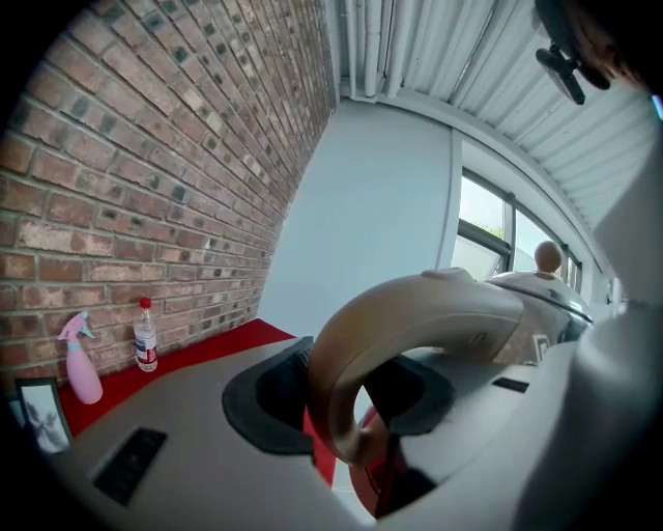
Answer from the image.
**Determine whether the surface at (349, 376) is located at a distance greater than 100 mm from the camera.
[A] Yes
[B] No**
B

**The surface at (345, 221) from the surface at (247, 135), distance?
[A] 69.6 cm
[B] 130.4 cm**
A

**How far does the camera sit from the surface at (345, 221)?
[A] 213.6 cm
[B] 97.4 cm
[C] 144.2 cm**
B

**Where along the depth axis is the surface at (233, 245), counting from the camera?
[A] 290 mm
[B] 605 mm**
B

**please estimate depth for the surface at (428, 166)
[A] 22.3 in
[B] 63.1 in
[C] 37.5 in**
C

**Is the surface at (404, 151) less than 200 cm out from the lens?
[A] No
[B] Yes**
B

